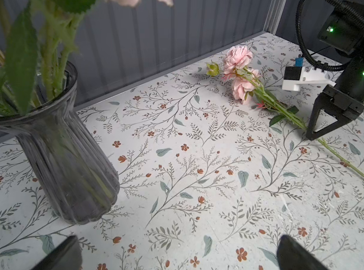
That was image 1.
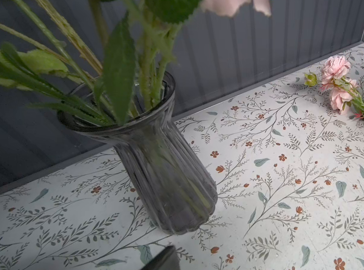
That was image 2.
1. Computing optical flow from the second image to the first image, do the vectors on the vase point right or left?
Left.
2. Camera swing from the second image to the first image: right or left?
Right.
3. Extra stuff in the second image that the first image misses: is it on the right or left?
Left.
